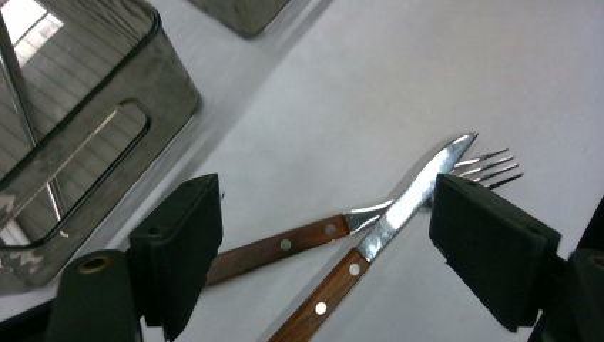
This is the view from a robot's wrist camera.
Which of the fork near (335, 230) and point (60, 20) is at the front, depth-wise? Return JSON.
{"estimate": "fork near (335, 230)"}
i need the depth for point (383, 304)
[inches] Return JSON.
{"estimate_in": 7.0}
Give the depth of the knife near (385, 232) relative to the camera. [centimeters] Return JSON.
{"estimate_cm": 18.4}
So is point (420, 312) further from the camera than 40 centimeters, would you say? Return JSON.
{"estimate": false}
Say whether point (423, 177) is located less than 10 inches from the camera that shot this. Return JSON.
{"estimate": true}
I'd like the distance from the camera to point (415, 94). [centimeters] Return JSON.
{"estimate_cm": 20.8}
